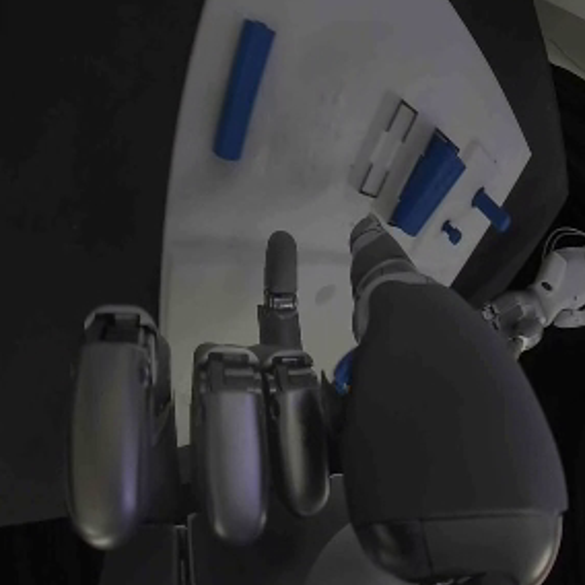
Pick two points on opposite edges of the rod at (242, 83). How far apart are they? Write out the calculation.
True size ≈ 5.1 cm
Edges: (222, 157), (260, 24)
Apparent size = √((260 − 222)² + (157 − 24)²) = 138 px
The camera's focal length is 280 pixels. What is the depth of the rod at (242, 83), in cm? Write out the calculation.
Distance from the camera = focal length × true size / apparent size = 280 × 5.1 / 138 = 10.3 cm
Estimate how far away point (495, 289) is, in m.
0.561
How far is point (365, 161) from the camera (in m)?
0.174
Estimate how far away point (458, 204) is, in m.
0.262
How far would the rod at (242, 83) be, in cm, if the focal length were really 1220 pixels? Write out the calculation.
Distance from the camera = focal length × true size / apparent size = 1220 × 5.1 / 138 = 45.1 cm
